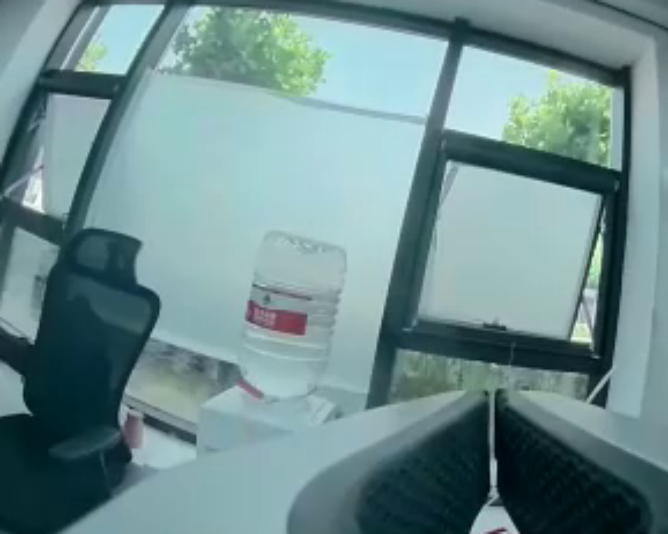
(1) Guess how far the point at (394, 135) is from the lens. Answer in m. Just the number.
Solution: 1.632
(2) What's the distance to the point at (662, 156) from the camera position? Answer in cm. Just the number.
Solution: 96.5
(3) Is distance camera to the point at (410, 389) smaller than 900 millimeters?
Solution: No
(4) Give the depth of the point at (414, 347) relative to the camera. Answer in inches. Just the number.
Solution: 56.0
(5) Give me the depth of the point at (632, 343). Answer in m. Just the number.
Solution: 1.045
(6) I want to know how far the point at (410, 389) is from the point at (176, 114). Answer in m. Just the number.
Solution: 1.878
